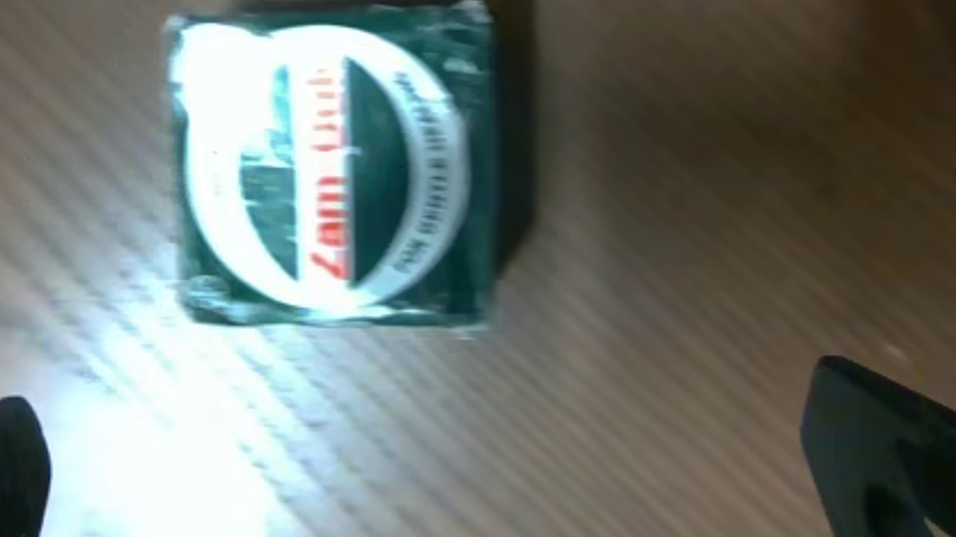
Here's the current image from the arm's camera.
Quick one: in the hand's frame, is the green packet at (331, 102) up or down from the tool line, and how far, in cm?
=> 2.5 centimetres up
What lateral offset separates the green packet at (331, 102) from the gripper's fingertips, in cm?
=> 1.4 centimetres left
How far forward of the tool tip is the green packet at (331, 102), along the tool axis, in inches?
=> 2.5 inches
